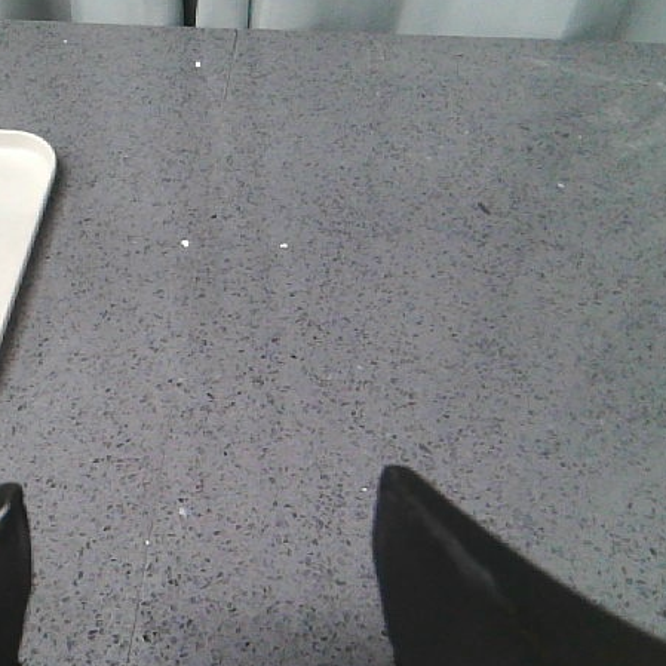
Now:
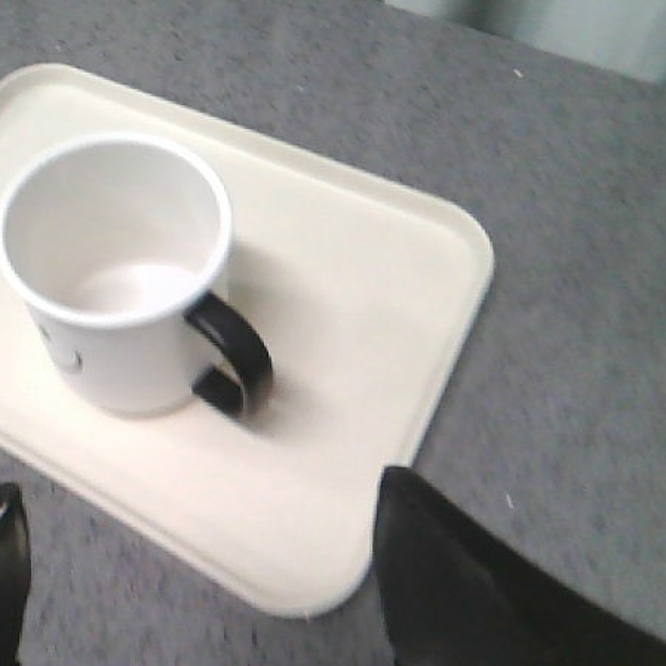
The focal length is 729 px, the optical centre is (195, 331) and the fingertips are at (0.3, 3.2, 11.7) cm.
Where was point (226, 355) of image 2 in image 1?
out of view
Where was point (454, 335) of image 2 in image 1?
[34, 215]
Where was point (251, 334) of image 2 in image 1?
out of view
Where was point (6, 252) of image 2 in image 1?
out of view
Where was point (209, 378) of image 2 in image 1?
out of view
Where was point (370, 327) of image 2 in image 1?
out of view
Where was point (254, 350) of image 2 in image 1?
out of view
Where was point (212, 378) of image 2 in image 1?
out of view
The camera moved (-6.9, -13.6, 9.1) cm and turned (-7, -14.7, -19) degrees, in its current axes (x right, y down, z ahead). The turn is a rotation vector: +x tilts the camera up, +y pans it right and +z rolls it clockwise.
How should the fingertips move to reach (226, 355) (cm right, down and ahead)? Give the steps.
Match in image 1: out of view, so can't triangulate
Estimated depth ≈ 28.4 cm
Right of the camera = (x - centre x) * depth / focal length = (226 - 195) * 28.4 / 729 = 1.2 cm
Down from the camera = (y - centre y) * depth / focal length = (355 - 331) * 28.4 / 729 = 0.9 cm
From the fingertips = (right, down, depth) - fingertips = (1.2, 0.9, 28.4) - (0.3, 3.2, 11.7) = (0.9, -2.3, 16.7) cm
Is that point where the fingertips would close? no
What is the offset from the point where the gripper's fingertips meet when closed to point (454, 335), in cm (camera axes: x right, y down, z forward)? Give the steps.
Match in image 1: (34, 215)
Lens distortion: small
Corrected for the turn = (34, 215) rotated by (7, 14.7, 19) degrees = (280, 109)
Parallax in y = 109 - 335 = -226 px
Pixels from centre = 109 - 331 = -222 px
Depth = (focal length * move down - pixels from centre * move ahead) / parallax = (729 * (-13.6) - (-222) * 9.1) / (-226) = (-9914.4 - (-2020.2)) / (-226) = -7894.2 / (-226) = 34.9 cm
Right of the camera = (x - centre x) * depth / focal length = (454 - 195) * 34.9 / 729 = 12.4 cm
Down from the camera = (y - centre y) * depth / focal length = (335 - 331) * 34.9 / 729 = 0.2 cm
From the fingertips = (right, down, depth) - fingertips = (12.4, 0.2, 34.9) - (0.3, 3.2, 11.7) = (12.1, -3.0, 23.2) cm
Is that point where the fingertips would close? no
